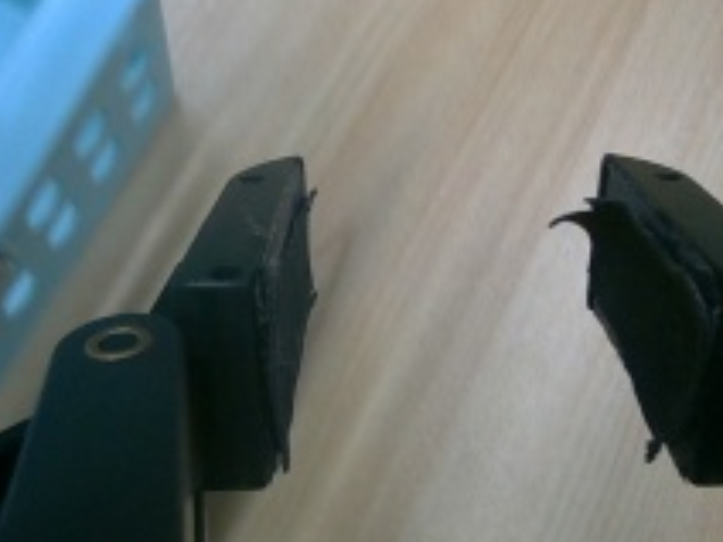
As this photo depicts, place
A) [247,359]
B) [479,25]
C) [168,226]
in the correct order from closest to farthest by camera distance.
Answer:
[247,359]
[168,226]
[479,25]

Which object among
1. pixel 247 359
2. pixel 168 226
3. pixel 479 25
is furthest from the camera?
pixel 479 25

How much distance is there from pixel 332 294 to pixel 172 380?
0.332 feet

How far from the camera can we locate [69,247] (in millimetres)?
156

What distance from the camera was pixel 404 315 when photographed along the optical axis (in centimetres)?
17.3

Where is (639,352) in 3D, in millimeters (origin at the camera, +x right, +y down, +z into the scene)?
(36, 11, 95)

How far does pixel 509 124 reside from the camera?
0.186 metres

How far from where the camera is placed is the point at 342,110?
7.13 inches

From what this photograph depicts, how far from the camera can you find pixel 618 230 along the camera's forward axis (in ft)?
0.326

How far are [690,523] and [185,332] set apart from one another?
14.3 cm

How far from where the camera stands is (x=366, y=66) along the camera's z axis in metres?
0.184

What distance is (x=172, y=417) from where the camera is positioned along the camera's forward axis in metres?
0.067

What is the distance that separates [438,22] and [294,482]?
0.389 feet

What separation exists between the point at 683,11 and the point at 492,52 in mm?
60

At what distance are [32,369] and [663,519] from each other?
145 millimetres

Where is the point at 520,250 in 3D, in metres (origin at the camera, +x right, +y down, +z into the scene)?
(0.039, -0.005, 0.180)

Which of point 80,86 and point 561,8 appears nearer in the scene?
point 80,86

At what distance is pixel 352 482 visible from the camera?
16.4cm

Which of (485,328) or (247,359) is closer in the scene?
(247,359)

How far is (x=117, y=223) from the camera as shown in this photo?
0.169 meters

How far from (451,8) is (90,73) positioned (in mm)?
124

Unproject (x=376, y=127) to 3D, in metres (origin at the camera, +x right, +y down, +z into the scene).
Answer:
(0.004, -0.035, 0.181)
